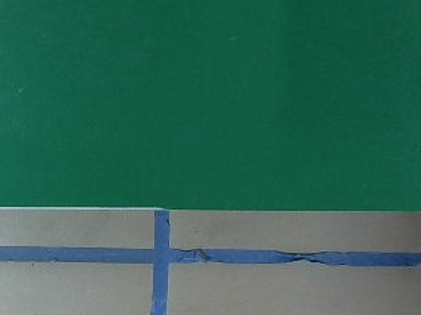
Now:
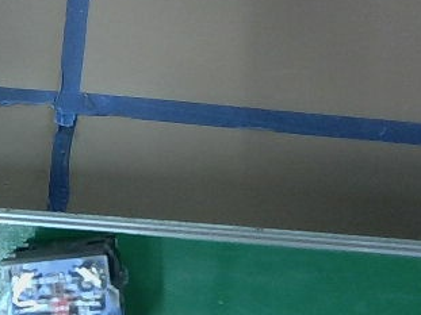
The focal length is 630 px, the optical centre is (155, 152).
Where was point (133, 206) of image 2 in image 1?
out of view
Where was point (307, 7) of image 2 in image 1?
out of view
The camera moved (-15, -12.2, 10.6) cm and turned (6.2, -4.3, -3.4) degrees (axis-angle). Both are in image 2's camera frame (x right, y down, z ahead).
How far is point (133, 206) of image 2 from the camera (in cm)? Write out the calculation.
Same point in image 1: out of view, so can't triangulate
Estimated depth ≈ 29.1 cm
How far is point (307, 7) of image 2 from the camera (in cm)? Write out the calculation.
Same point in image 1: out of view, so can't triangulate
Estimated depth ≈ 28.3 cm
